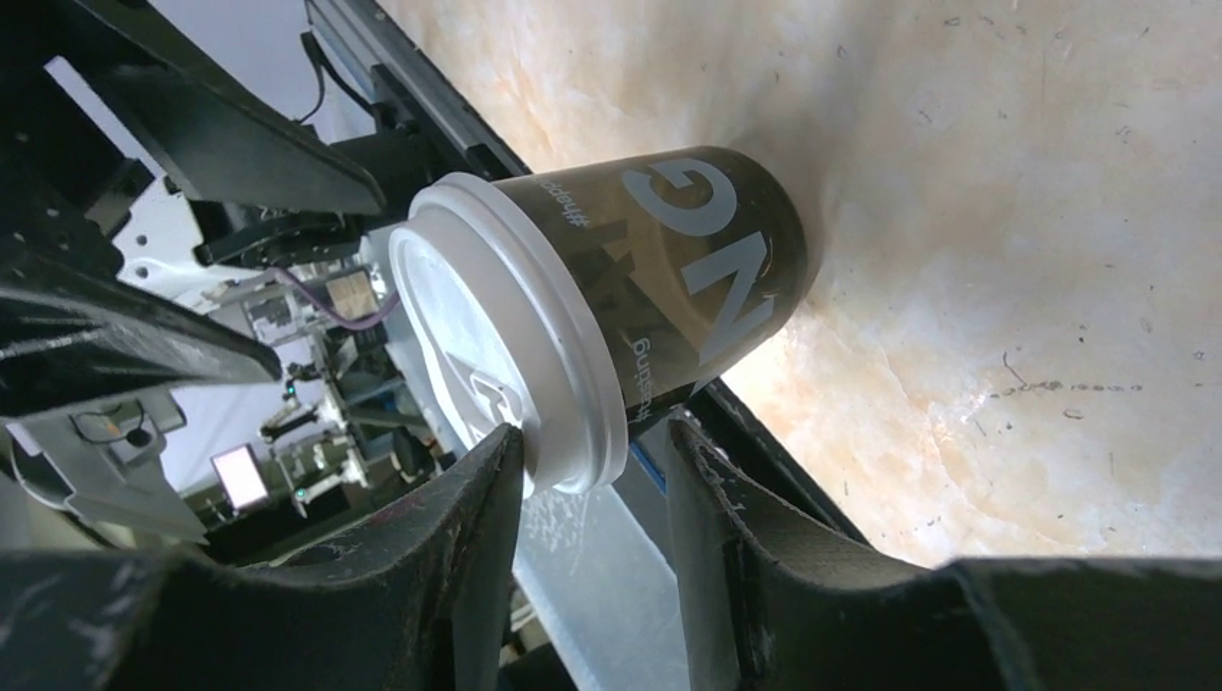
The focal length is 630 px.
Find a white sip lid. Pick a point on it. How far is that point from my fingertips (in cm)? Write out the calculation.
Where the fingertips would meet: pixel (594, 436), depth ≈ 14.9 cm
White sip lid: pixel (519, 366), depth ≈ 13.0 cm
Forward = object depth - fingertip depth = 13.0 - 14.9 = -1.9 cm
Right of the fingertips ≈ -1.5 cm
Down from the fingertips ≈ -1.7 cm
Straight-line distance = √(forward² + right² + down²) = √((-1.9)² + (-1.5)² + (-1.7)²) = 3.0 cm
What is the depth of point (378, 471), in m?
3.769
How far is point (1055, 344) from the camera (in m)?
0.139
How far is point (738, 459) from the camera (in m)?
0.270
